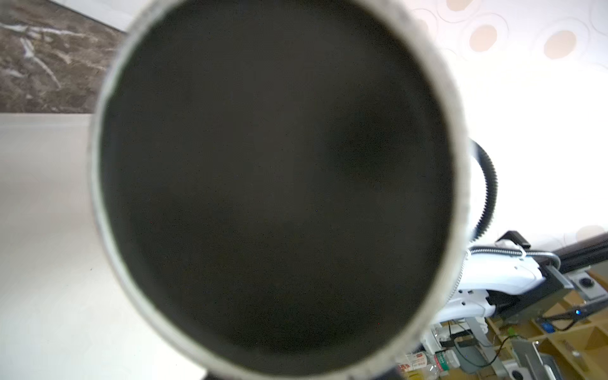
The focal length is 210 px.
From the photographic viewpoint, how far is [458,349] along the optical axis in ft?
0.21

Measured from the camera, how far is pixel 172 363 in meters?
0.08

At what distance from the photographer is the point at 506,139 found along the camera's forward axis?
22.39 inches

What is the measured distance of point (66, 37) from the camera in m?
0.33

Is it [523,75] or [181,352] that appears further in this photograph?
[523,75]

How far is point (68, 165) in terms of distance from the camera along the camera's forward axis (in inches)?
9.96

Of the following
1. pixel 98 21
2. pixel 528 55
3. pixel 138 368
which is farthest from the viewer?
pixel 528 55

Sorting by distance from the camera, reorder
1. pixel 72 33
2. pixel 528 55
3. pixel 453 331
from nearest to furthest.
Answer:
pixel 72 33
pixel 453 331
pixel 528 55

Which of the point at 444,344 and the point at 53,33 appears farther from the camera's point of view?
the point at 53,33

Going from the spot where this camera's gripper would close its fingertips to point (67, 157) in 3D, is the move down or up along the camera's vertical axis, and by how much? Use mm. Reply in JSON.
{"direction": "up", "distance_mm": 89}

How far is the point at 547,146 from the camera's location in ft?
1.80

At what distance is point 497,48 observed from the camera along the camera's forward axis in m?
0.54

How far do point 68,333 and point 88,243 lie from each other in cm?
8.2

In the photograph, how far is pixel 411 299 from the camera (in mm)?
80

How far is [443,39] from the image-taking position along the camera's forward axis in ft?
1.84

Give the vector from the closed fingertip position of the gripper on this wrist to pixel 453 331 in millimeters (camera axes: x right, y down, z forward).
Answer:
(352, 254, 396)

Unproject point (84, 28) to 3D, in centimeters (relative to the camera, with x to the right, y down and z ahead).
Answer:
(-37.6, -26.4, 36.8)

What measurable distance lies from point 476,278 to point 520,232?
490 mm

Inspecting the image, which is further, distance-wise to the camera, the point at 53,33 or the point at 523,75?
the point at 523,75

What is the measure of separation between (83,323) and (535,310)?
23.50 inches

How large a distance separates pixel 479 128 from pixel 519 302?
433mm

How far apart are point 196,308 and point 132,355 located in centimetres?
23.6

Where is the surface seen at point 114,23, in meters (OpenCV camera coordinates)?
(-0.393, -0.328, 0.447)

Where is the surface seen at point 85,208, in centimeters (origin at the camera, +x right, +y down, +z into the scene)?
(-25.1, 1.9, 24.7)

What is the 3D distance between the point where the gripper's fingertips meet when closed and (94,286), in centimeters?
25.5

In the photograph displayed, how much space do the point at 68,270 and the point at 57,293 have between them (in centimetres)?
2.1

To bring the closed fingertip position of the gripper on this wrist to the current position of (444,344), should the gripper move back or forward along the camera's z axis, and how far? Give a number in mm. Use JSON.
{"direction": "back", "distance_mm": 25}
